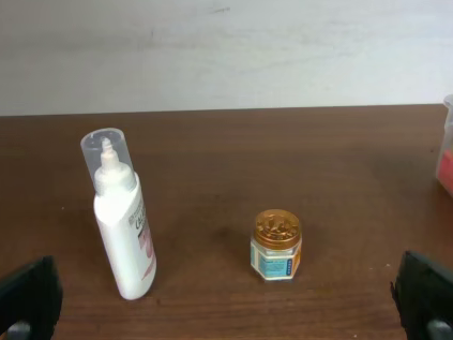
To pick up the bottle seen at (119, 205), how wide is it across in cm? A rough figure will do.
3 cm
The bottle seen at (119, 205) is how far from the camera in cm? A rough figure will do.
24 cm
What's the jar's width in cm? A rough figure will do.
4 cm
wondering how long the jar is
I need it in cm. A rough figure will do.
6 cm
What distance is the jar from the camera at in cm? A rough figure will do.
28 cm
